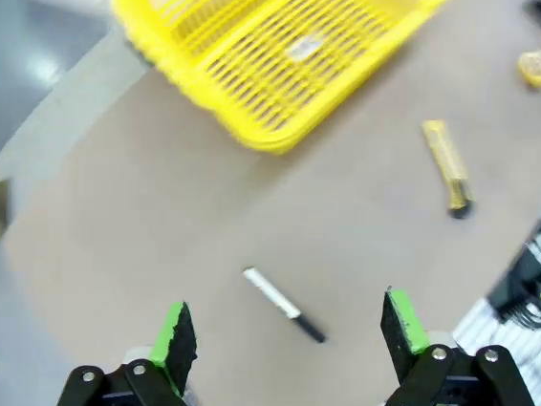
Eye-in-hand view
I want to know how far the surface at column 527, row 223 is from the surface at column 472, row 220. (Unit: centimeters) Around 10.6 cm
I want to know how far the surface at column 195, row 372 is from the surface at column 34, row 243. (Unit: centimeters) Around 32.5 cm
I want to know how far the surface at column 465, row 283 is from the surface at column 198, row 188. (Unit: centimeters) Around 39.5 cm
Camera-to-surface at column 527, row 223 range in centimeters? Around 42.5 cm
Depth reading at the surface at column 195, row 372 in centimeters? Around 42.8 cm
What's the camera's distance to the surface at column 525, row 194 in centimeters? Around 43.0 cm
